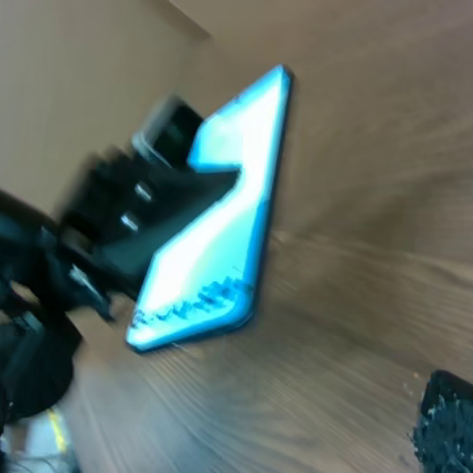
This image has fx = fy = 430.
What side-to-side motion aligns the claw with the phone?
0.9 cm to the left
fingertips to the phone, forward component along the tool axis only?
8.1 cm
